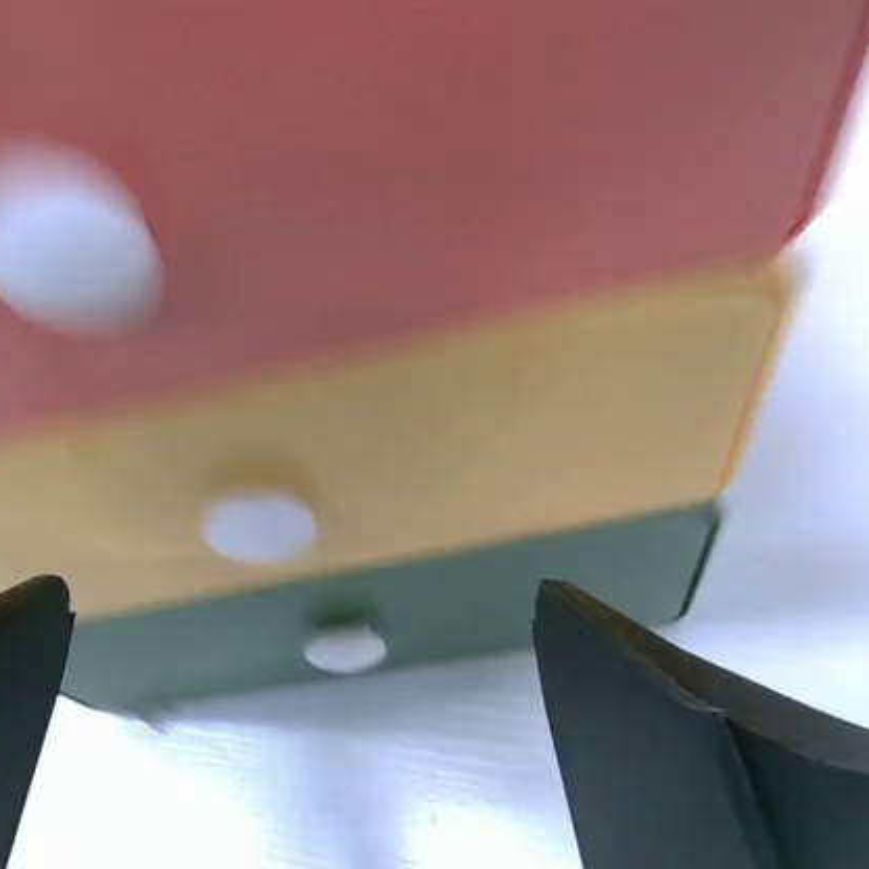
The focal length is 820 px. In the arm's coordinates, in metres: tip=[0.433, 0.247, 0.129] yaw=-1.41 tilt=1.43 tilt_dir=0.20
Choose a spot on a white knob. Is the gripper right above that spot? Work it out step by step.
White knob: at (49, 228)
Going straight down, the gripper lands at: (422, 754)
Gap right in the image ≈ -0.001 m
Gap up in the image ≈ 0.007 m
Image right, in the arm's axes = (cos(yaw), sin(yaw)) = (cos(-1.41), sin(-1.41)) = (0.160, -0.987)
Image up, in the arm's axes = (-sin(yaw), cos(yaw)) = (0.987, 0.160)
Move = gap right × image right + gap up × image up = -0.001 × (0.160, -0.987) + 0.007 × (0.987, 0.160) = (0.007, 0.002) m
Goal = tip + move = (0.433, 0.247) + (0.007, 0.002) = (0.440, 0.249) m
Distance to move = √(0.007² + 0.002²) = 0.007 m
Lined up (within 0.02 m)? 0.007 < 0.02, so yes
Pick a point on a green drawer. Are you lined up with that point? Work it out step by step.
Green drawer: at (458, 604)
Going straight down, the gripper lands at: (422, 754)
Gap right in the image ≈ 0.021 m
Gap up in the image ≈ 0.023 m
Image right, in the arm's axes = (cos(yaw), sin(yaw)) = (cos(-1.41), sin(-1.41)) = (0.160, -0.987)
Image up, in the arm's axes = (-sin(yaw), cos(yaw)) = (0.987, 0.160)
Move = gap right × image right + gap up × image up = 0.021 × (0.160, -0.987) + 0.023 × (0.987, 0.160) = (0.026, -0.017) m
Goal = tip + move = (0.433, 0.247) + (0.026, -0.017) = (0.459, 0.230) m
Distance to move = √(0.026² + (-0.017)²) = 0.031 m
Lined up (within 0.02 m)? 0.031 ≥ 0.02, so no
